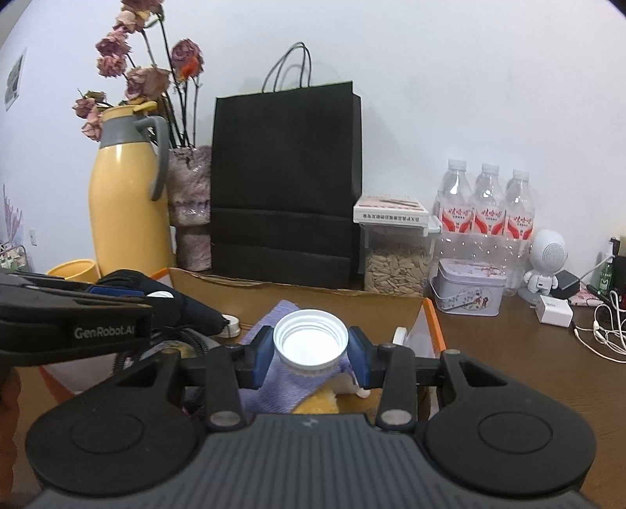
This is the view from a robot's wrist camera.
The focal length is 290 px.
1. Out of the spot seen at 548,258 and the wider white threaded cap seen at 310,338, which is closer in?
The wider white threaded cap.
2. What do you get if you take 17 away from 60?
Taking 17 away from 60 leaves 43.
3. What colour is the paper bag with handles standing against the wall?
Black
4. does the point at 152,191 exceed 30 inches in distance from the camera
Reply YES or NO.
NO.
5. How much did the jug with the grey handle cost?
I can't tell its price from the photo.
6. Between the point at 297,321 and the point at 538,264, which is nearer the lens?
The point at 297,321.
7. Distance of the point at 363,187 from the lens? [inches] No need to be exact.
20 inches.
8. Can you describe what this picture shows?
A robotic gripper holds a white round lid in front of an open box on a brown table, with a jug, flowers, a paper bag, plastic containers and bottles behind it.
